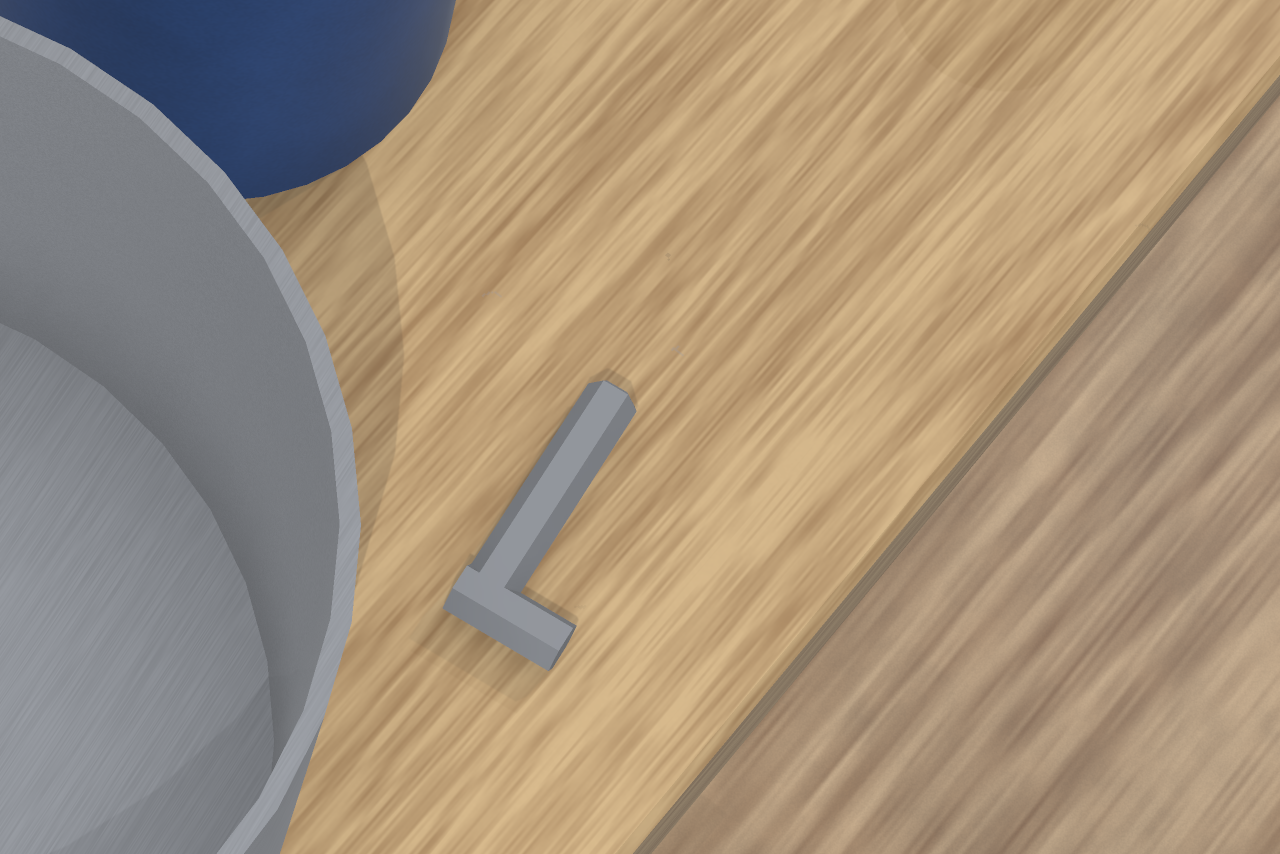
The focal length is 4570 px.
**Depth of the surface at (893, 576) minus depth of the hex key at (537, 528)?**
Seen from the camera, the surface at (893, 576) lies further off than the hex key at (537, 528) by about 40.0 in.

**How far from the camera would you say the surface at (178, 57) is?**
The z-distance from the camera to the surface at (178, 57) is 28.3 in.

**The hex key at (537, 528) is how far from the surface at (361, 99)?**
A string stretched from the surface at (361, 99) to the hex key at (537, 528) would measure 3.0 in.

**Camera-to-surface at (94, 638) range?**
In this image, the depth of the surface at (94, 638) is roughly 28.6 in.

